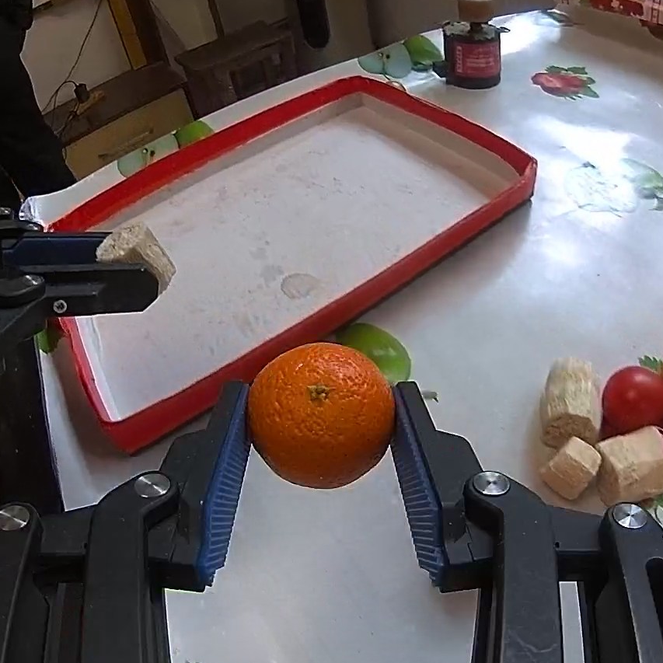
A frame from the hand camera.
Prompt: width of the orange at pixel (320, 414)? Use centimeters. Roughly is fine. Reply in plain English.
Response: A grasp on the orange at pixel (320, 414) requires a jaw opening of about 3cm.

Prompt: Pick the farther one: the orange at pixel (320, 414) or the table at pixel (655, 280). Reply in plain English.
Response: Comparing the table at pixel (655, 280) and the orange at pixel (320, 414), the more distant object is the table.

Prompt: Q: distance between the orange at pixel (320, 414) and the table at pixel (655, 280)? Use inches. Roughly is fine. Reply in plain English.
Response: Measured in 3D, the distance from the orange at pixel (320, 414) to the table at pixel (655, 280) is 10in.

